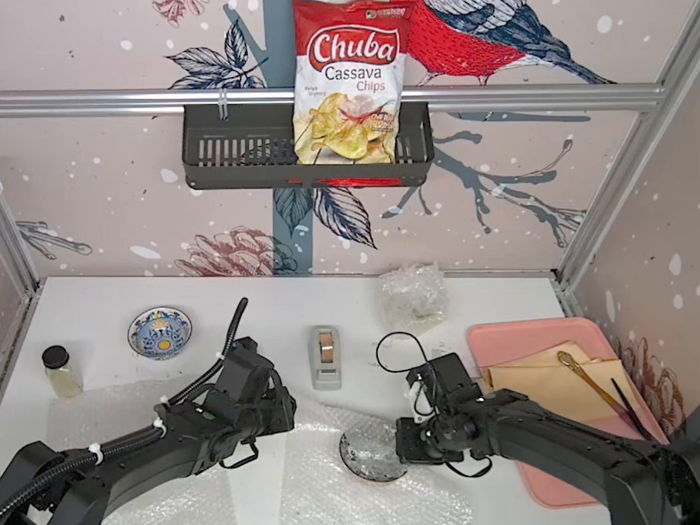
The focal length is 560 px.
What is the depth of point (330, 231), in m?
1.21
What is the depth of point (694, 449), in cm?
48.9
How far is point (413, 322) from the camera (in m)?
1.06
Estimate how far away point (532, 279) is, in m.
1.23
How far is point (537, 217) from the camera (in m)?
1.17
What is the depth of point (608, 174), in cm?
106.8
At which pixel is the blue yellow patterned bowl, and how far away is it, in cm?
(157, 332), 111.8 cm
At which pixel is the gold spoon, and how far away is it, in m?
(563, 356), 1.083 m
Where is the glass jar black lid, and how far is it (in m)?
(67, 383), 1.013 m
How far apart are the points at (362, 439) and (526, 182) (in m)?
0.61
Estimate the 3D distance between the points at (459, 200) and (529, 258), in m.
0.23
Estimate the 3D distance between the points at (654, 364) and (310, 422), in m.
0.62
